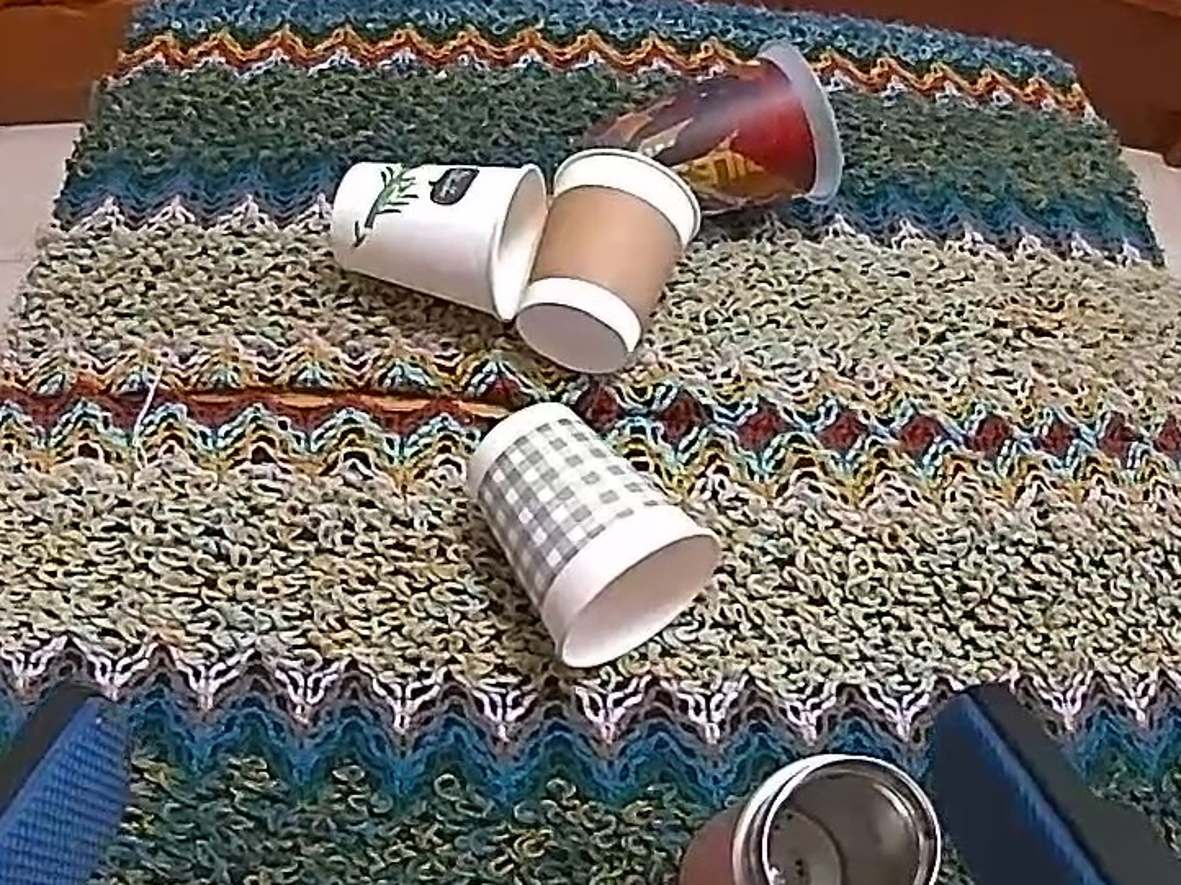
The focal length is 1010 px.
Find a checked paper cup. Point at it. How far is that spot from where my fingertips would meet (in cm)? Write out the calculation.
Where the fingertips would meet: pixel (517, 675), depth: about 13.1 cm
Checked paper cup: pixel (591, 530), depth: about 35.3 cm
Ahead = object depth - fingertip depth = 35.3 - 13.1 = 22.2 cm
Right of the fingertips: about 2.6 cm
Down from the fingertips: about 0.7 cm
Distance = sqrt(ahead^2 + right^2 + down^2) = sqrt(22.2^2 + 2.6^2 + 0.7^2) = 22.4 cm
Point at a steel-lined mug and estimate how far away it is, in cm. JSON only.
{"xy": [807, 859], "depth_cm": 34.3}
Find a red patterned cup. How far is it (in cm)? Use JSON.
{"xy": [727, 128], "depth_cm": 47.4}
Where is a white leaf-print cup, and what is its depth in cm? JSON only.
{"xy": [435, 234], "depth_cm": 43.8}
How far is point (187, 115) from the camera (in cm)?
56.0
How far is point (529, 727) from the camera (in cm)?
38.2
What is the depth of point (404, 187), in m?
0.448
